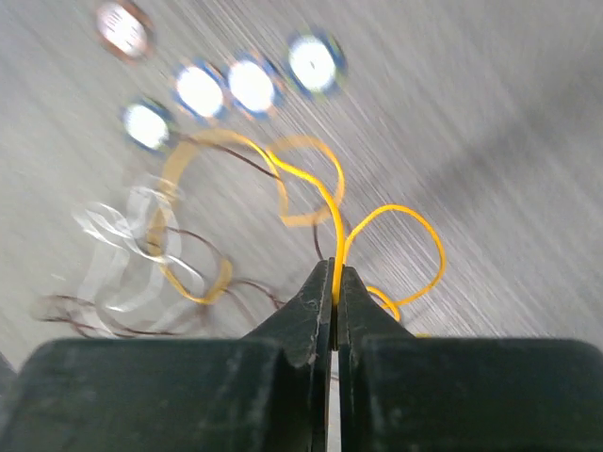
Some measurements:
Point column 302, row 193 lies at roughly 28.6cm from the camera.
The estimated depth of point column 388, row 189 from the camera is 26.4cm.
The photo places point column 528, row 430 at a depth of 2.9cm.
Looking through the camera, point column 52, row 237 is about 37.4cm away.
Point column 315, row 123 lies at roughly 27.1cm from the camera.
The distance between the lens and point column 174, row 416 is 3.2cm.
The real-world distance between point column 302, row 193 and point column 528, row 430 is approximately 26.0cm.
